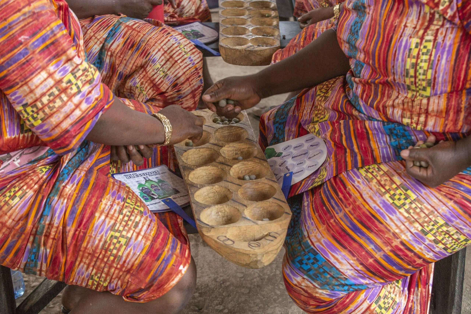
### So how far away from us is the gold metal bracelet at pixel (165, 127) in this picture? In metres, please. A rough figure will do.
1.3

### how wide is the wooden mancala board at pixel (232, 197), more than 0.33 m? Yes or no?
No.

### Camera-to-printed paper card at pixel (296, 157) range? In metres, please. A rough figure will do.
1.5

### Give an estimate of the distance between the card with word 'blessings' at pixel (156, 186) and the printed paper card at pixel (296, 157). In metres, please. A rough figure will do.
0.3

